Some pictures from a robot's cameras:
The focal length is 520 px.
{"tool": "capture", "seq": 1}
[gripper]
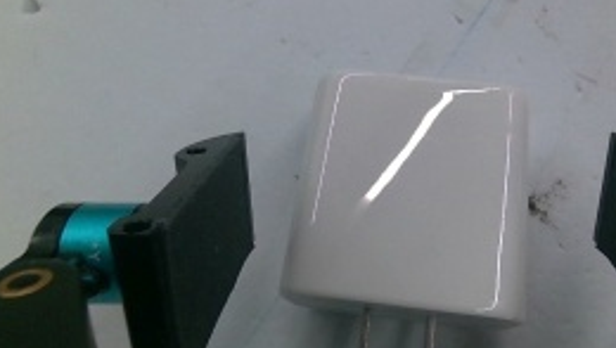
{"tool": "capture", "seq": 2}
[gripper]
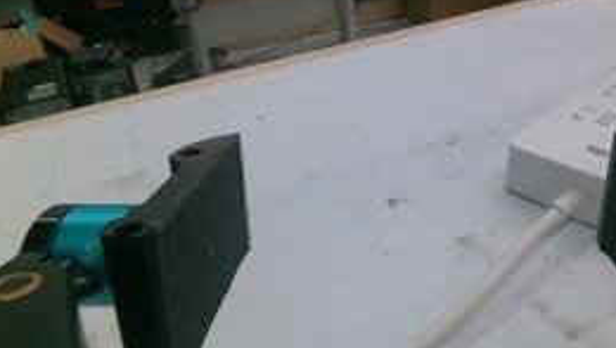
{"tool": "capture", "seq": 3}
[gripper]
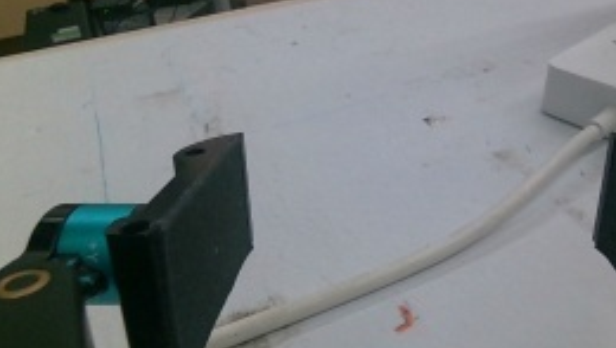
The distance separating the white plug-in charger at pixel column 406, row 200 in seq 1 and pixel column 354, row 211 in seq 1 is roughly 1 cm.
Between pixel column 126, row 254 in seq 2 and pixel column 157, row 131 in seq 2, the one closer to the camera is pixel column 126, row 254 in seq 2.
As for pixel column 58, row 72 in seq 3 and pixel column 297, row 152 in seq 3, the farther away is pixel column 58, row 72 in seq 3.
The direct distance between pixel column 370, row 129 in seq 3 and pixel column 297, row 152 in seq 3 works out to 4 cm.
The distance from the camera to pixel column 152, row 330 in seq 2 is 7 cm.
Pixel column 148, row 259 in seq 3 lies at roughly 7 cm from the camera.
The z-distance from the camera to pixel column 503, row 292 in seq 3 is 18 cm.
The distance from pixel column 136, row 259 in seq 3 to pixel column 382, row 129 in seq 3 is 22 cm.
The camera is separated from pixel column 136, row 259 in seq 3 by 7 cm.
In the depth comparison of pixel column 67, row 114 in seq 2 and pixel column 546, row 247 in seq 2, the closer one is pixel column 546, row 247 in seq 2.
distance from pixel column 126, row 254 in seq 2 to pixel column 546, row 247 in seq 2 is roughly 22 cm
